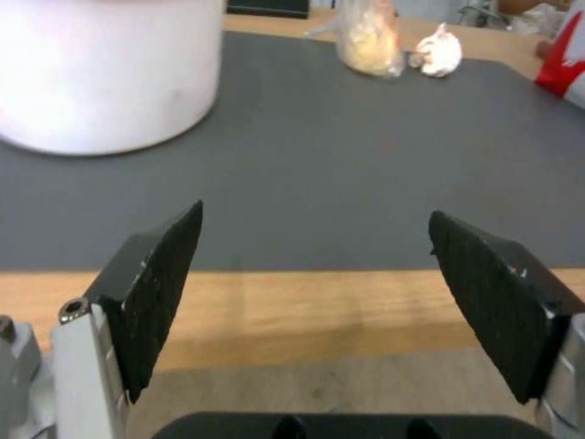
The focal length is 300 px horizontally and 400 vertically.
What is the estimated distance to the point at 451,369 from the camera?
1.043 m

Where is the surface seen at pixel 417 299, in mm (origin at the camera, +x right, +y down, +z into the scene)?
(73, 33, 172)

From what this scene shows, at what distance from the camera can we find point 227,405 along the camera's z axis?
35.25 inches

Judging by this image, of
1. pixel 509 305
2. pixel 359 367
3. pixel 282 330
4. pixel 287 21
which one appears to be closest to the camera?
pixel 509 305

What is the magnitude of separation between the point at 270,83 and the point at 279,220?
192mm

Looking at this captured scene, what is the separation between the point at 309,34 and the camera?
1.584ft

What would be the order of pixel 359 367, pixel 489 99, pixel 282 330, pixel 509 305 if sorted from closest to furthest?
pixel 509 305, pixel 282 330, pixel 489 99, pixel 359 367

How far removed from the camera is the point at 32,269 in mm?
153

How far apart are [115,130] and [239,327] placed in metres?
0.143

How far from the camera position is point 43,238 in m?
0.166

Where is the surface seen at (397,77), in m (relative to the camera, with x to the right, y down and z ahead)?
(0.147, -0.153, 0.414)

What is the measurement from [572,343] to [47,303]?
19.8 centimetres

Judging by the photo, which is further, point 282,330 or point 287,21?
point 287,21

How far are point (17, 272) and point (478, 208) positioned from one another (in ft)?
0.993

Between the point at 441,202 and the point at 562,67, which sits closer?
the point at 441,202

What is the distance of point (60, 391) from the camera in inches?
2.40

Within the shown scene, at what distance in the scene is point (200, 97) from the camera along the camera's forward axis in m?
0.250

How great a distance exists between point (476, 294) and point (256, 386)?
0.939 metres

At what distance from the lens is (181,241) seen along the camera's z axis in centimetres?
11.1

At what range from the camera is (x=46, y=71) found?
174mm

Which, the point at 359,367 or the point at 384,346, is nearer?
the point at 384,346

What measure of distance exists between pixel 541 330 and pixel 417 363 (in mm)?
1097

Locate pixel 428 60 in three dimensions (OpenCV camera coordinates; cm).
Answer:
(20.1, -17.9, 43.5)
